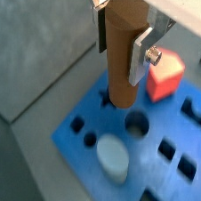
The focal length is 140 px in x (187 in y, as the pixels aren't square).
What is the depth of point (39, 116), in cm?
32.0
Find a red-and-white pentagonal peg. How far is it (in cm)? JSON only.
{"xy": [165, 76], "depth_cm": 22.2}
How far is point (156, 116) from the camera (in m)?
0.246
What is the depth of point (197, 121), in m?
0.253
